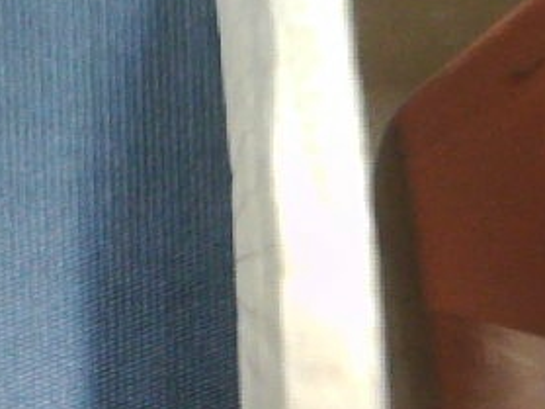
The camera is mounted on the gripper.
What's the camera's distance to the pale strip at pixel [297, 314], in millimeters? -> 87mm
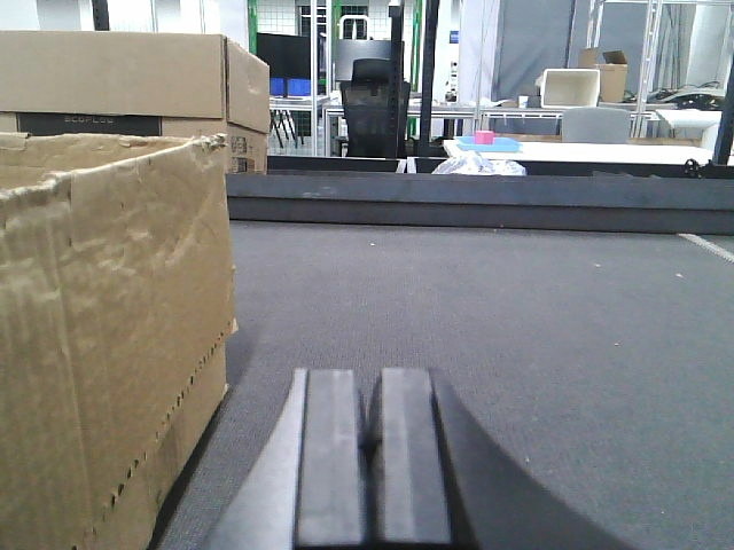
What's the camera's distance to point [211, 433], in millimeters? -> 392mm
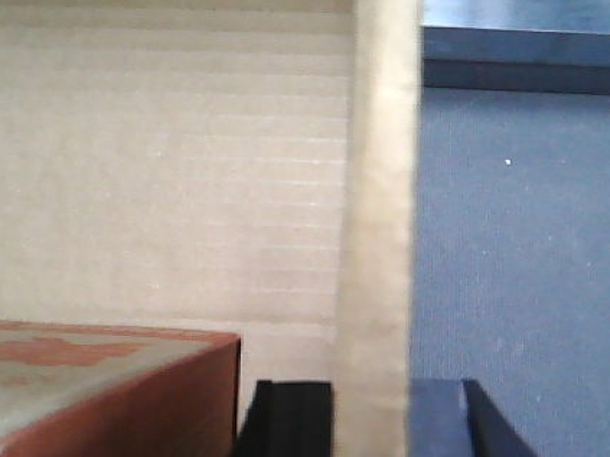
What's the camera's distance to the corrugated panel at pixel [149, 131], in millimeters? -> 272mm
